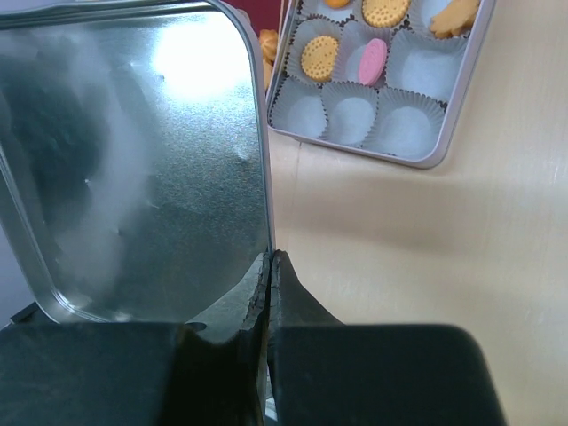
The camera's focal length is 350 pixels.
[request] How far away does the pink cookie near (371,60) sit from the point where this was shot?
1: 130.7 cm
2: 256.8 cm
3: 66.5 cm
4: 33.9 cm
[reply] 4
[request] The silver tin lid near (133,177) — depth?
1: 8.5 cm
2: 16.4 cm
3: 31.7 cm
4: 61.3 cm
[reply] 2
[request] From where this photo was taken, how far away is the spot at pixel (303,256)?
1: 41.2 cm
2: 19.7 cm
[reply] 1
